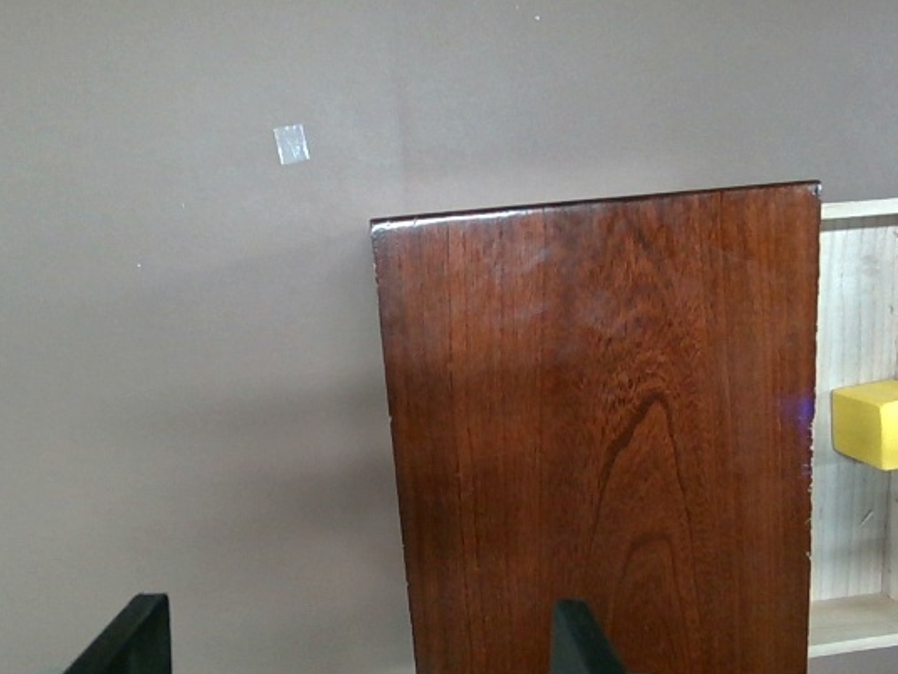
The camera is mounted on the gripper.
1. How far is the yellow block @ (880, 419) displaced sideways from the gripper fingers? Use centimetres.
33.9 centimetres to the right.
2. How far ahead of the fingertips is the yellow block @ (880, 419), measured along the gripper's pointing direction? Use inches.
Around 11.1 inches.
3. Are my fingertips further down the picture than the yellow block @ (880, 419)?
Yes.
